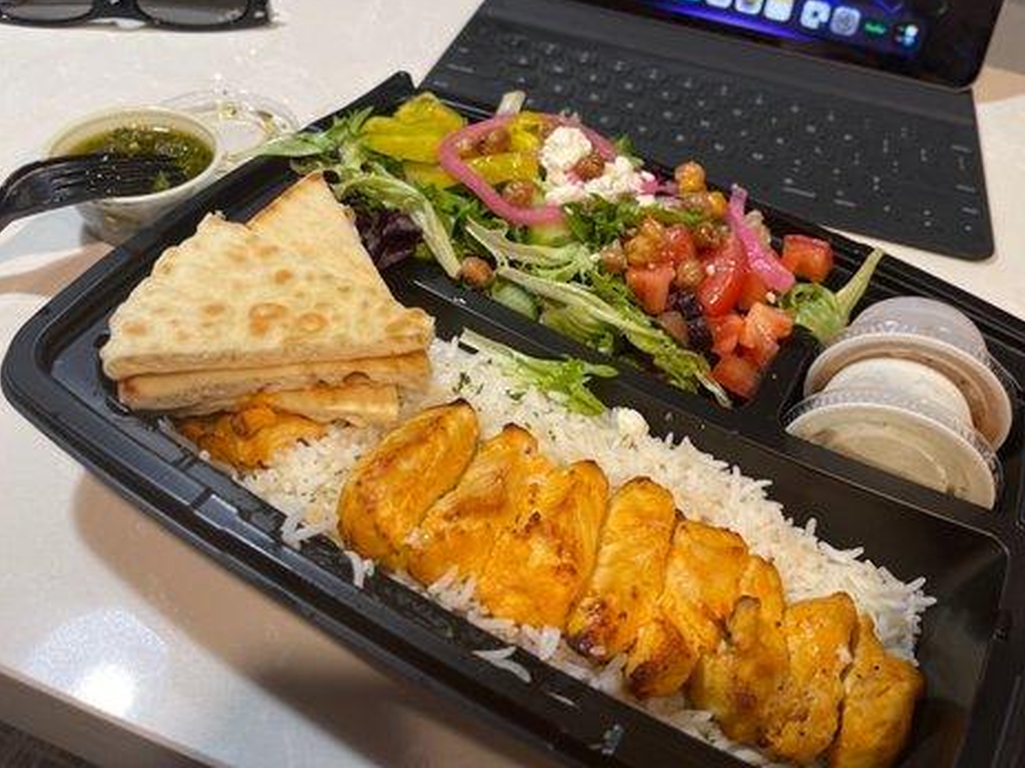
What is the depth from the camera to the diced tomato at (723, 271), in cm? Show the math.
Opposite edges: (732, 234), (710, 318)
Physical size across the line of sight ≈ 3.1 cm
Size in pixels = sqrt((732 - 710)^2 + (318 - 234)^2) = 87 px
Focal length ≈ 900 px
Depth = focal length * physical size / size in pixels = 900 * 3.1 / 87 = 32.1 cm
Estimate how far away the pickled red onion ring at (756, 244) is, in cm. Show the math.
Opposite edges: (731, 189), (789, 290)
Physical size across the line of sight ≈ 4.2 cm
Size in pixels = sqrt((789 - 731)^2 + (290 - 189)^2) = 116 px
Depth = focal length * physical size / size in pixels = 900 * 4.2 / 116 = 32.6 cm
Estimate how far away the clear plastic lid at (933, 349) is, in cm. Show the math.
Opposite edges: (809, 366), (1012, 424)
Physical size across the line of sight ≈ 6.7 cm
Size in pixels = sqrt((1012 - 809)^2 + (424 - 366)^2) = 211 px
Depth = focal length * physical size / size in pixels = 900 * 6.7 / 211 = 28.6 cm
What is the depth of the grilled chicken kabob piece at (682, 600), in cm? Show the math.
Opposite edges: (717, 527), (653, 698)
Physical size across the line of sight ≈ 4.7 cm
Size in pixels = sqrt((717 - 653)^2 + (698 - 527)^2) = 183 px
Depth = focal length * physical size / size in pixels = 900 * 4.7 / 183 = 23.1 cm
